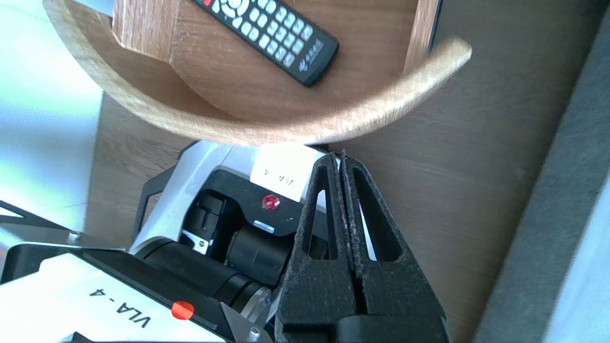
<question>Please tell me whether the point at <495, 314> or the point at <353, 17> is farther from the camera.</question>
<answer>point at <495, 314></answer>
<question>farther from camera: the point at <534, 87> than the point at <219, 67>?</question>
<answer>yes</answer>
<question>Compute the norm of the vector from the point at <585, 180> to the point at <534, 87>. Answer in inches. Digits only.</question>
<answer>11.2</answer>
